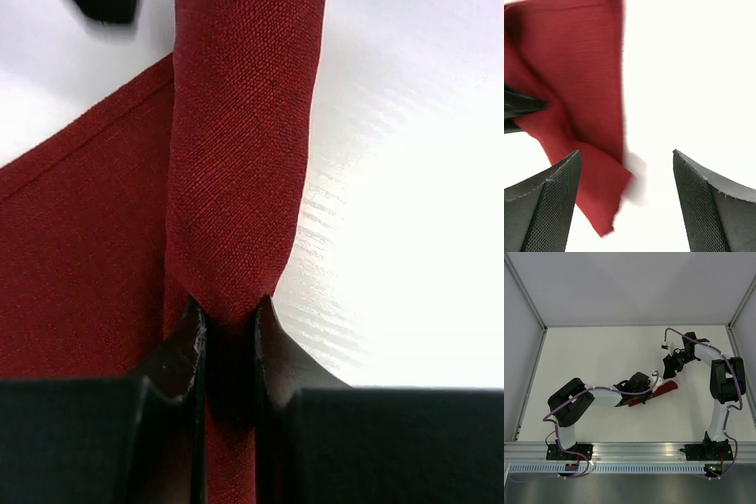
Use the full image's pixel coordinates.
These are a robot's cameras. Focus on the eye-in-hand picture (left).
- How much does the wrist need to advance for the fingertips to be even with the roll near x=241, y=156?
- ~1.7 cm.
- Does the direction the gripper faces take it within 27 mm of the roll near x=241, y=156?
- No.
